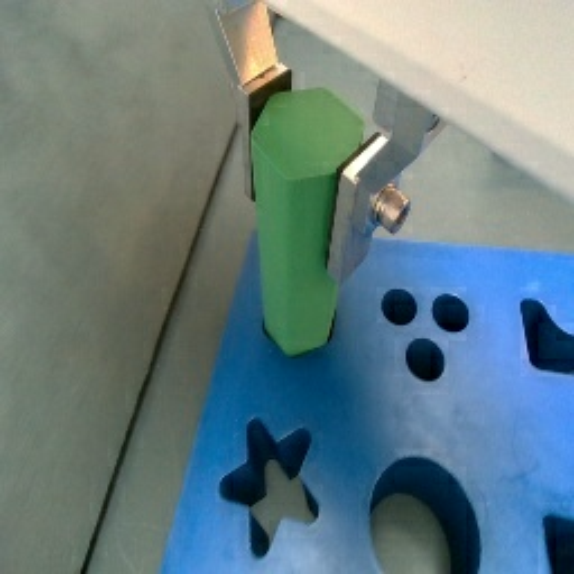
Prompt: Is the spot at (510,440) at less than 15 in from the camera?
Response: yes

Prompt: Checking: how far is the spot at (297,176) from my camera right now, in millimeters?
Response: 115 mm

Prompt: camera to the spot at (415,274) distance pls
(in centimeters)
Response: 20.1 cm

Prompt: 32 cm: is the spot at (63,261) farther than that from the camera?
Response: no

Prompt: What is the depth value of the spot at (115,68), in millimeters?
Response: 292 mm

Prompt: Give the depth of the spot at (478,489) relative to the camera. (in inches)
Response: 5.8 in

